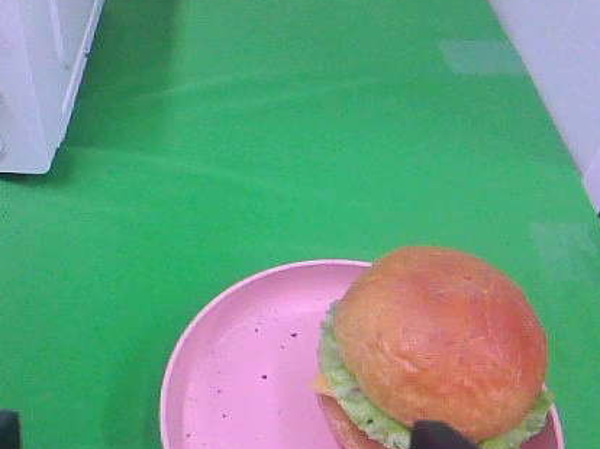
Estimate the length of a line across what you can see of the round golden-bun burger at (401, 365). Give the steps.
Actual size ≈ 11.4 cm
Opposite edges: (315, 383), (545, 338)
Size in pixels = √((545 − 315)² + (383 − 338)²) = 234 px
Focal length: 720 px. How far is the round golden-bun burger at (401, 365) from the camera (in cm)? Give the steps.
Distance from the camera = focal length × actual size / size in pixels = 720 × 11.4 / 234 = 35.1 cm
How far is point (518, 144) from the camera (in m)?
0.585
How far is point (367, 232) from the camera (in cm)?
51.7
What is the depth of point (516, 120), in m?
0.604
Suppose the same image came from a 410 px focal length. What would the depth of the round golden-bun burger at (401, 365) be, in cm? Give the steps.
Distance from the camera = focal length × actual size / size in pixels = 410 × 11.4 / 234 = 20.0 cm
